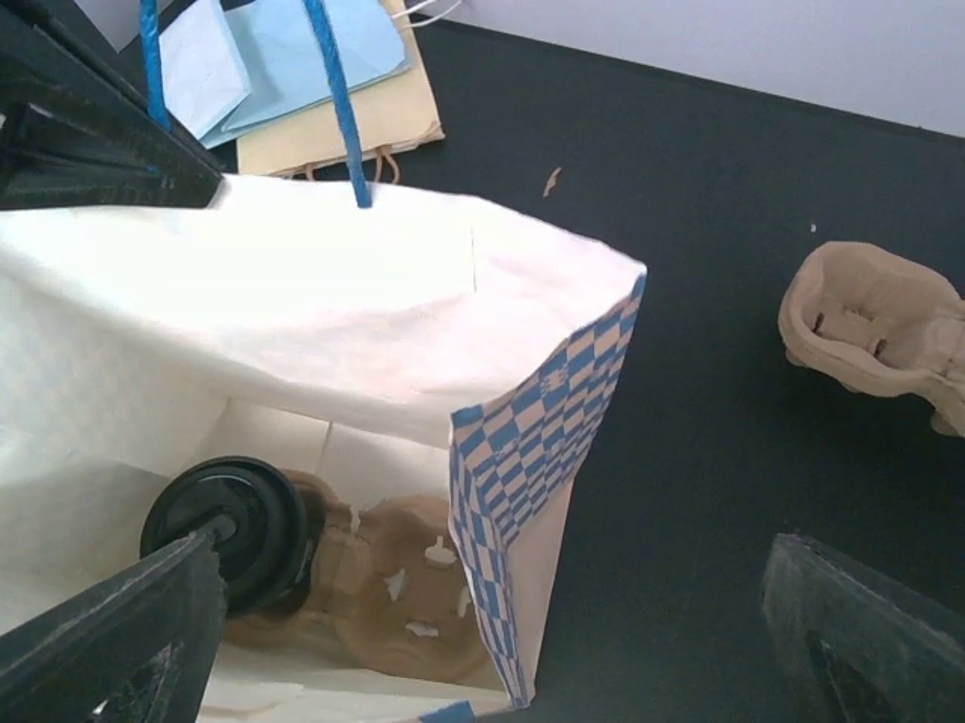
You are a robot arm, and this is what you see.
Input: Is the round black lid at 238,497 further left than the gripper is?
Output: yes
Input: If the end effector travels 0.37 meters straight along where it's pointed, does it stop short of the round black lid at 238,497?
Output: no
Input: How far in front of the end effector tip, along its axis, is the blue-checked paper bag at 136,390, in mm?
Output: approx. 239 millimeters
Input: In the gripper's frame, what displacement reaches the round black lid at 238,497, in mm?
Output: 138 millimeters to the left; 138 millimeters down; 188 millimeters forward
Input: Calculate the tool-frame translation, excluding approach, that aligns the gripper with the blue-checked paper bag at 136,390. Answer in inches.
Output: 8.5 inches to the left; 3.9 inches down
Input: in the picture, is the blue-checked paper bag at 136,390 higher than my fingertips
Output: yes
